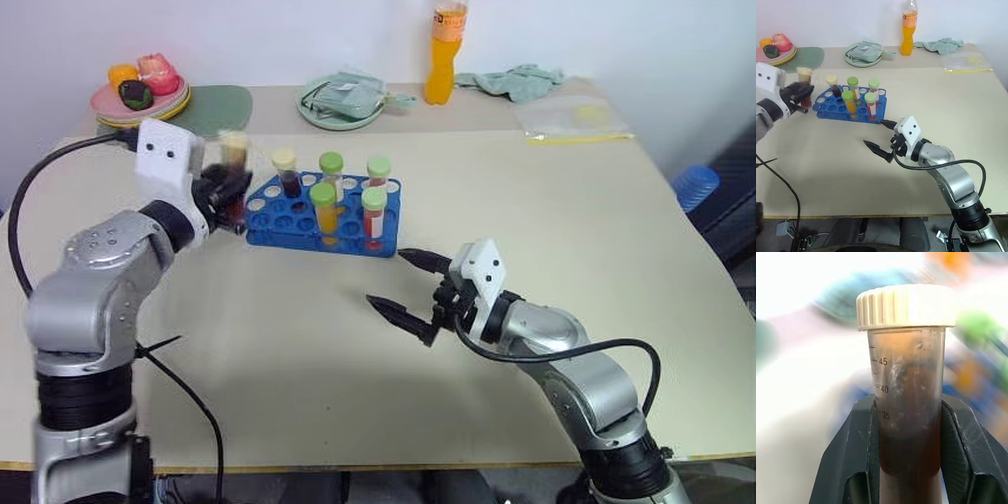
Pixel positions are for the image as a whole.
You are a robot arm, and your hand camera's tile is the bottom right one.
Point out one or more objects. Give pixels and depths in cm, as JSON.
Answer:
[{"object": "dark brown test tube", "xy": [908, 386], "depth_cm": 7.3}]

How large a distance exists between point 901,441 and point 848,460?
2.3cm

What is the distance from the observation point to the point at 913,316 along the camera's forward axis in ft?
0.220

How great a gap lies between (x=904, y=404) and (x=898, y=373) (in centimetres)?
1.0

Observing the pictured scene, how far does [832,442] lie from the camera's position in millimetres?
69

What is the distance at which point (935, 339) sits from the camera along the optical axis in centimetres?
7.3

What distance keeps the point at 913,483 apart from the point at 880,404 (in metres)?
0.031

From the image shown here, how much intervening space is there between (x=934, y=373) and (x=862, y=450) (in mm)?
33

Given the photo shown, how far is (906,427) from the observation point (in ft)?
0.252

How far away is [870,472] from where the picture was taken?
0.062m

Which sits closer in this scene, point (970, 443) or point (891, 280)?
point (970, 443)

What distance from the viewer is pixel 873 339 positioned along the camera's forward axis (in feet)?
0.252

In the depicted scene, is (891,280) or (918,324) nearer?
(918,324)

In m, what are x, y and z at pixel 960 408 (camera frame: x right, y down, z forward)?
(0.026, 0.010, 0.077)

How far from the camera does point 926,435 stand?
78 millimetres

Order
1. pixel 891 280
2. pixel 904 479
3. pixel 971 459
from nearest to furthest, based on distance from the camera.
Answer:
pixel 971 459 → pixel 904 479 → pixel 891 280

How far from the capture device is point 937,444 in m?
0.082

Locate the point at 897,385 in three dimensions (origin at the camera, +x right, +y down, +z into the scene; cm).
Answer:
(0.5, 0.2, 7.4)
